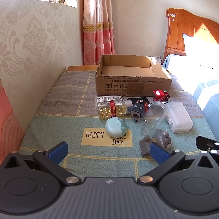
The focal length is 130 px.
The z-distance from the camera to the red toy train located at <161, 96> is 352 millimetres.
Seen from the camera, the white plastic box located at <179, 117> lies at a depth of 295 millimetres.
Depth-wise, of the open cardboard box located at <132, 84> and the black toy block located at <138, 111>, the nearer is the black toy block.
